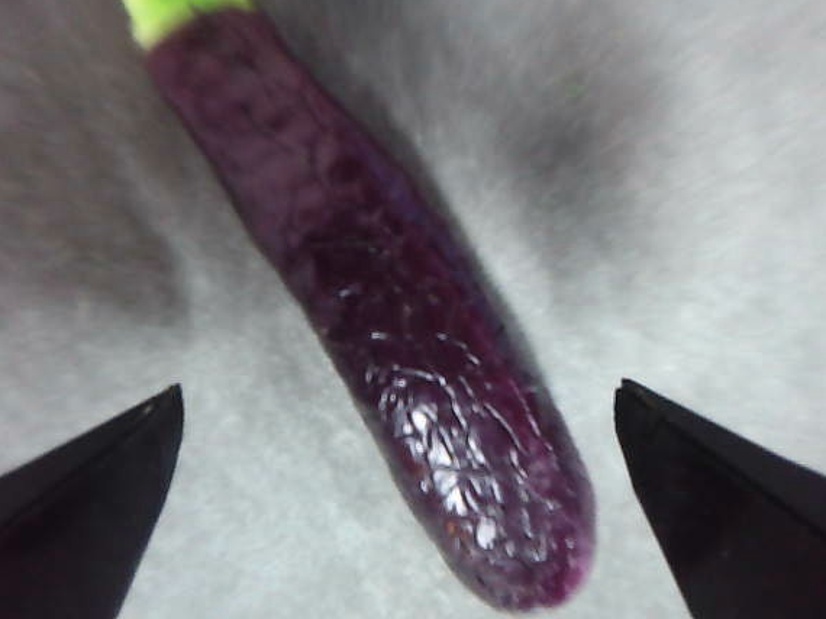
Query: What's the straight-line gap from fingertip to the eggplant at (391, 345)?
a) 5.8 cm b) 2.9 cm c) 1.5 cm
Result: c)
